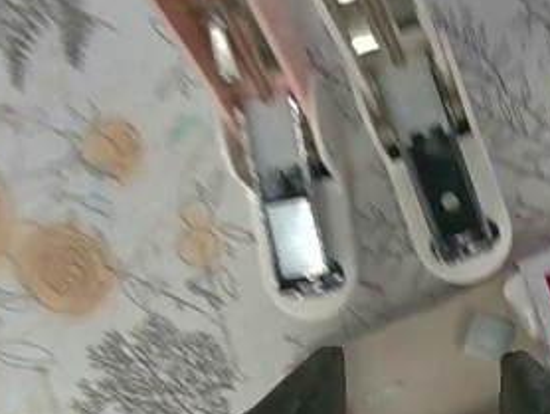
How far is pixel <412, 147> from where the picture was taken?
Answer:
8.0in
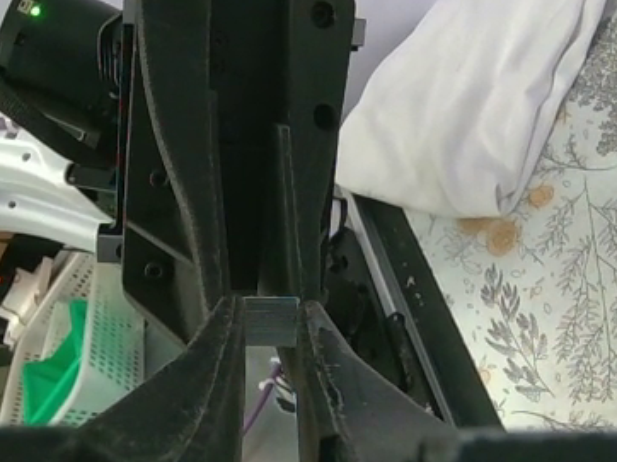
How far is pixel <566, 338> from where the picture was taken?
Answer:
16.1in
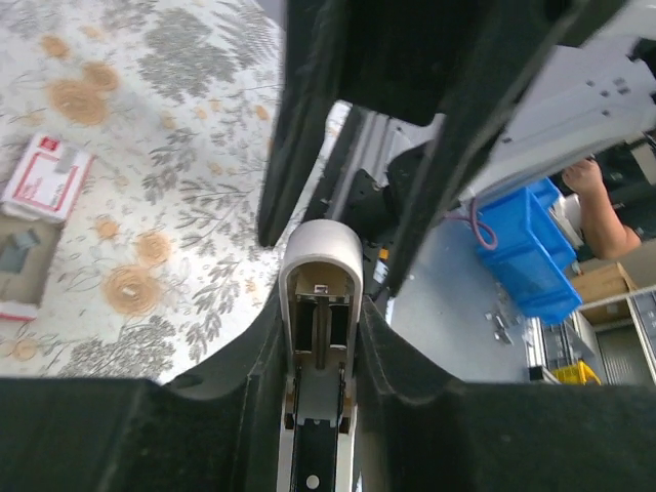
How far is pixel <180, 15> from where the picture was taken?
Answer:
18.5in
